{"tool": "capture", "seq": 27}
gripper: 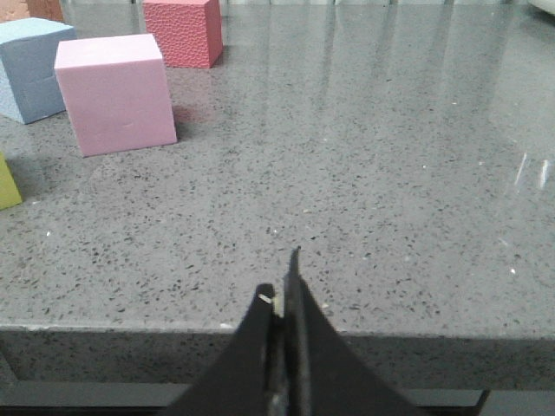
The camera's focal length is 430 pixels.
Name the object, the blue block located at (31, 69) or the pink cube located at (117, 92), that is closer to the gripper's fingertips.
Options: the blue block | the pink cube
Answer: the pink cube
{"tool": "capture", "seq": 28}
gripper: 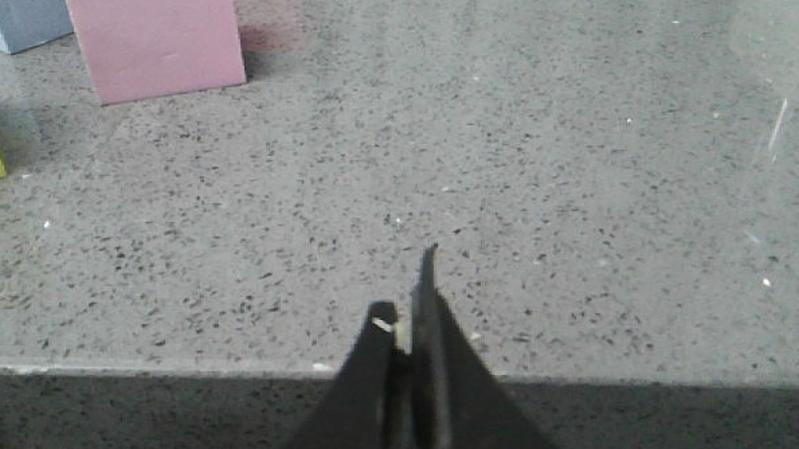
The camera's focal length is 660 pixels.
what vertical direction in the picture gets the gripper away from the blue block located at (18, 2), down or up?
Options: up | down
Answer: down
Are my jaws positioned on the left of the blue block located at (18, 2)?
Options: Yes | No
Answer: No
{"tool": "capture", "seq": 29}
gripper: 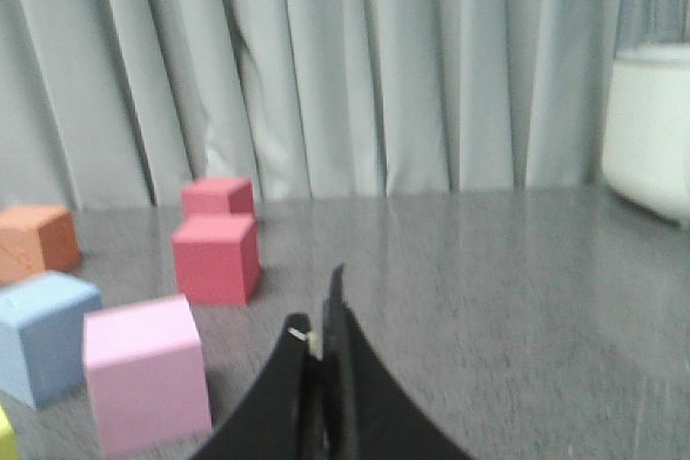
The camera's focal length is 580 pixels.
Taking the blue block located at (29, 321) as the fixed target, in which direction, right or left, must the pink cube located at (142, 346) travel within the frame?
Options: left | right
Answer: left
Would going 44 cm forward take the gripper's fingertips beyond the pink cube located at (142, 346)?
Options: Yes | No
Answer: Yes
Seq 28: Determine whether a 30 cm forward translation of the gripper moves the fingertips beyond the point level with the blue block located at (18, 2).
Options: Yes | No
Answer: Yes
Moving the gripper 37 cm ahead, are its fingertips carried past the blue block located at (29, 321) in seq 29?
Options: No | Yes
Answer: Yes
